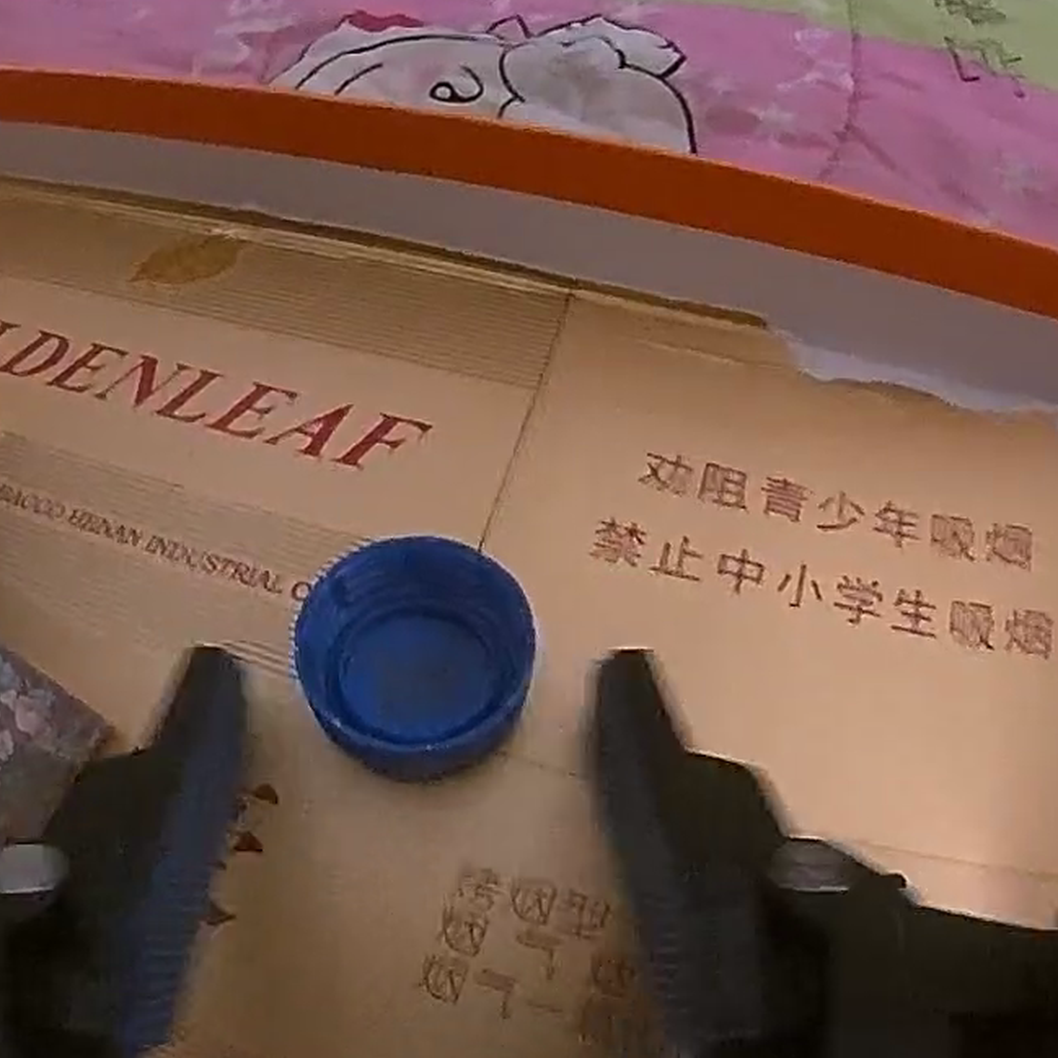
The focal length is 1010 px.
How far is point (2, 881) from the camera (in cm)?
7.3
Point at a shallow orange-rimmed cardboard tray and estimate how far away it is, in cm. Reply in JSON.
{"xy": [920, 317], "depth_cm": 15.0}
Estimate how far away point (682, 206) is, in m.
0.155
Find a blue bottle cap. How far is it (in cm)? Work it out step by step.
Position in the image: (413, 639)
Edges: (312, 707), (526, 600)
Apparent size = √((526 − 312)² + (707 − 600)²) = 239 px
Real size ≈ 3.0 cm
Depth = focal length × real size / apparent size = 1010 × 3.0 / 239 = 12.7 cm
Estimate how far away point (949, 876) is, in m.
0.110
